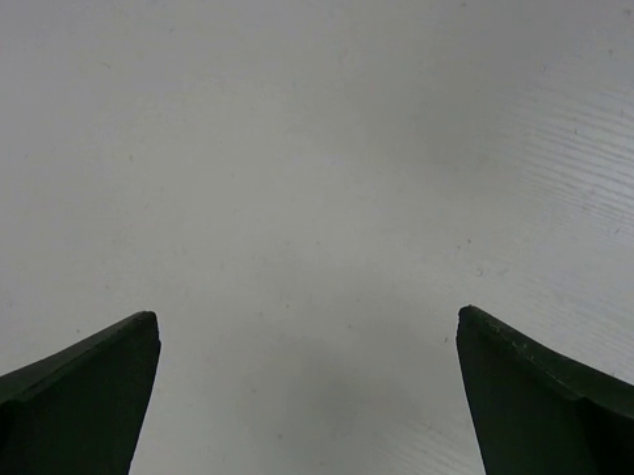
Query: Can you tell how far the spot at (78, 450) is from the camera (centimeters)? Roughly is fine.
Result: Around 10 cm.
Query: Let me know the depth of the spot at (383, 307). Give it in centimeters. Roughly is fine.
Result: About 31 cm.
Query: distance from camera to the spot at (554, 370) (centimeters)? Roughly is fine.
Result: 9 cm or so.
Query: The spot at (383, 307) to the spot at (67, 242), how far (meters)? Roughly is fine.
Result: Somewhere around 0.27 m.
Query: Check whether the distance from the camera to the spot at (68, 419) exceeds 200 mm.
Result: No
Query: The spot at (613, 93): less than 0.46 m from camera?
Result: Yes
